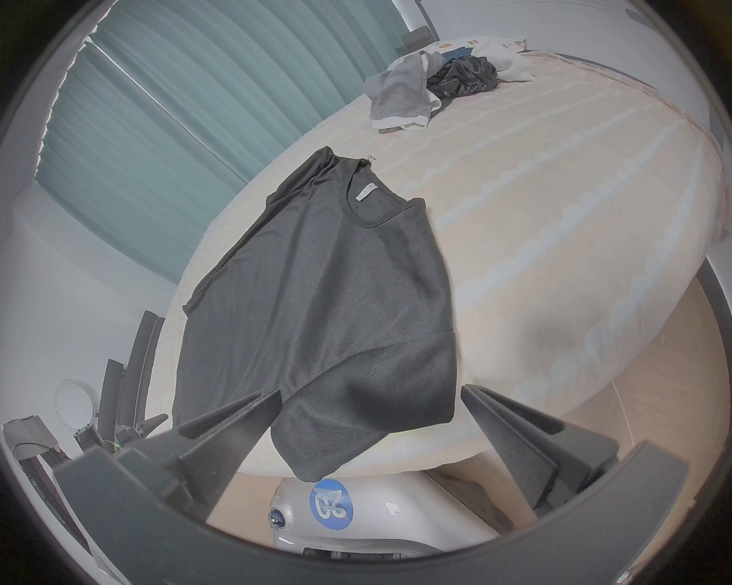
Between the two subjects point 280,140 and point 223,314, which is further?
point 280,140

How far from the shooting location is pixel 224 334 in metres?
0.287

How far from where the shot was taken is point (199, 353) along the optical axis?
0.314 meters

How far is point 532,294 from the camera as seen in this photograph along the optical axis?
0.106 m

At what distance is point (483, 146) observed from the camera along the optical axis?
19.0 centimetres

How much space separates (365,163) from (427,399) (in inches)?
13.31

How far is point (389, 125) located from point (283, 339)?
0.420 m

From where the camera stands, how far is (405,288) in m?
0.155

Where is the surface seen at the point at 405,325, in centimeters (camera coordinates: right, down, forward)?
(2.8, 2.4, 14.0)

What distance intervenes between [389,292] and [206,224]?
2100 mm

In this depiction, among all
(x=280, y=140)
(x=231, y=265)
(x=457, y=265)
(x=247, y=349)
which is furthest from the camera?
(x=280, y=140)

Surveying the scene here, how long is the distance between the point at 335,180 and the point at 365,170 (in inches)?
2.48

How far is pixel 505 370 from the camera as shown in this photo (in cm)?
9.8

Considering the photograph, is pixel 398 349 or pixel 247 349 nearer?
pixel 398 349

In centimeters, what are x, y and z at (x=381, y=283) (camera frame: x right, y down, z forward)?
(1.4, -0.8, 17.2)

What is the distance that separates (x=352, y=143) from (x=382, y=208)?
1.042 ft

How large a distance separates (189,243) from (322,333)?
2299mm

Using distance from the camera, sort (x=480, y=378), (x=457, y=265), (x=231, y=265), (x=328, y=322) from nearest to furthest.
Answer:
1. (x=480, y=378)
2. (x=457, y=265)
3. (x=328, y=322)
4. (x=231, y=265)

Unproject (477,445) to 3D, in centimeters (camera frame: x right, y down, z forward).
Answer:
(6.9, 9.5, 9.4)

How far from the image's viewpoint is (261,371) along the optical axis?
201mm

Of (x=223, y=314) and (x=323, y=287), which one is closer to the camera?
(x=323, y=287)

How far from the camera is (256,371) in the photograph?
20.4 centimetres

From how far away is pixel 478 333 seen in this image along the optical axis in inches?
4.54
